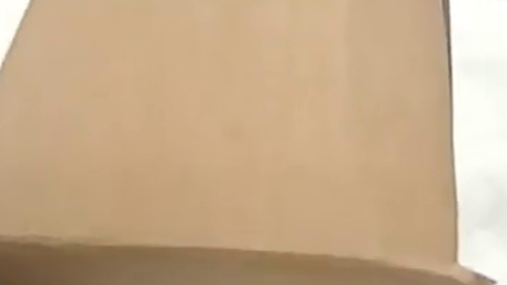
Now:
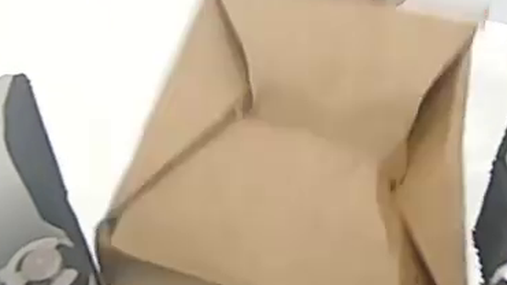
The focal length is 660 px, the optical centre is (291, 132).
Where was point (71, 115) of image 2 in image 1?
hidden
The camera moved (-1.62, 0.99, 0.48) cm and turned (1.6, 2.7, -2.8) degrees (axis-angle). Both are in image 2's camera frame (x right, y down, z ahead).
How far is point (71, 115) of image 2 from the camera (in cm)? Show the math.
Same point in image 1: hidden, so can't triangulate
Depth ≈ 51.0 cm
